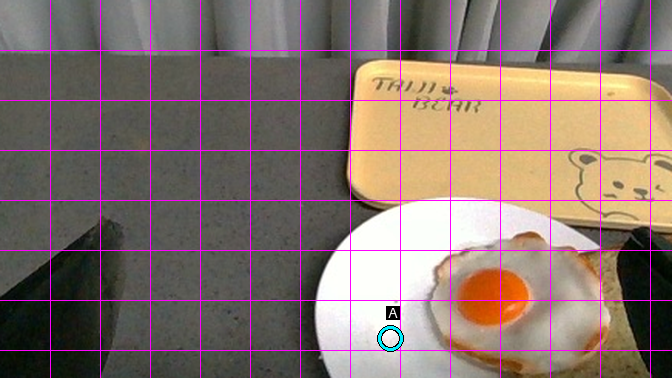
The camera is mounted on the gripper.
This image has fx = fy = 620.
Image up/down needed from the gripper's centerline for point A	Down
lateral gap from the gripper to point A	Right: 3.9 cm
